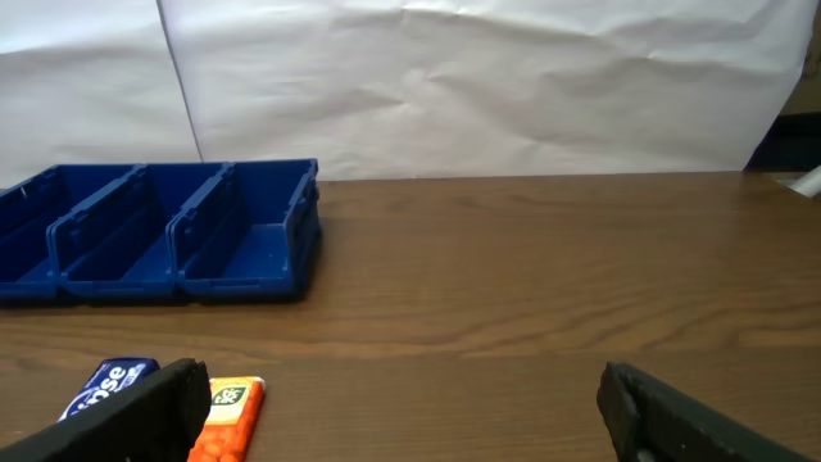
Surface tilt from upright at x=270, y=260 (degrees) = 88
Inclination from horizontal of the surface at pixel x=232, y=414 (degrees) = 2
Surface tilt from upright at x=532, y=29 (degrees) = 1
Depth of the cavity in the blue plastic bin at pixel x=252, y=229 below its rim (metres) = 0.079
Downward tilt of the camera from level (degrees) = 30
